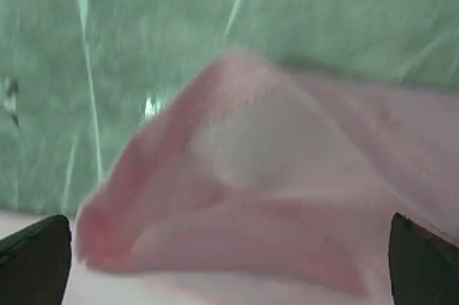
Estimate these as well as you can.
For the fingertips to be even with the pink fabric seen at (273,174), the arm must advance 1.4 inches.
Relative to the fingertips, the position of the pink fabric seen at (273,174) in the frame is higher.
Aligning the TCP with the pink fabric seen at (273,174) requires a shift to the right.
